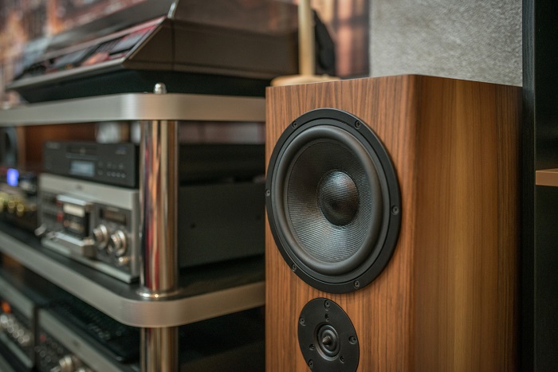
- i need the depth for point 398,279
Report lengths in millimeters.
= 947
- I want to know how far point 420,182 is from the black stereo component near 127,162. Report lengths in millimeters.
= 494
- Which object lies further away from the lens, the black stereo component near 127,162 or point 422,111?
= black stereo component near 127,162
